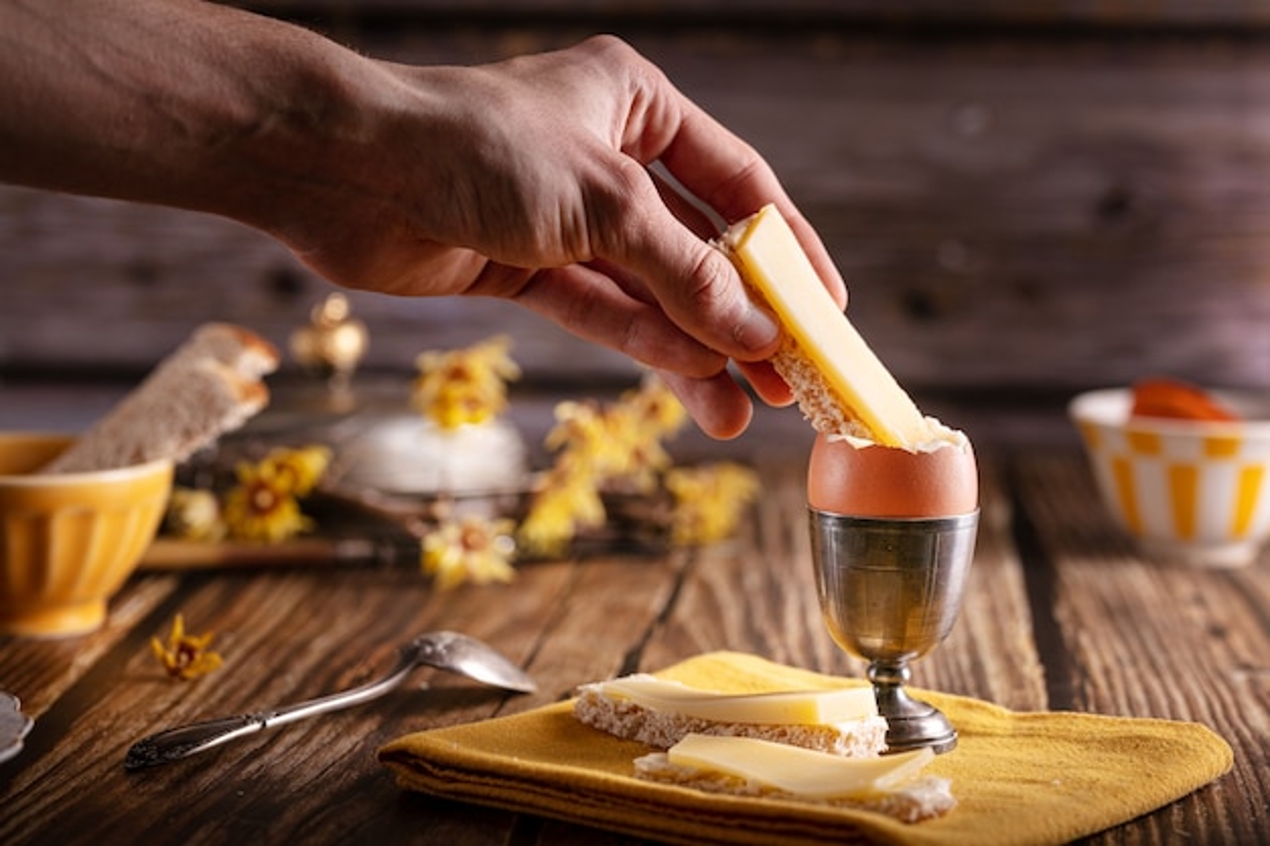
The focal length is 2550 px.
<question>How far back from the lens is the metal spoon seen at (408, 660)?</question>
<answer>about 73.7 cm</answer>
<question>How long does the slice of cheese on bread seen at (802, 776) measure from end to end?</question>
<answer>about 7.6 cm</answer>
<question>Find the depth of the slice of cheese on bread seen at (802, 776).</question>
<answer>about 60.7 cm</answer>
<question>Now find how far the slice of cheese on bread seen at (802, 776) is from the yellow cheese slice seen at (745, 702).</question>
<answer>about 3.9 cm</answer>
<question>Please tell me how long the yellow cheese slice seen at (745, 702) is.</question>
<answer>about 7.0 cm</answer>
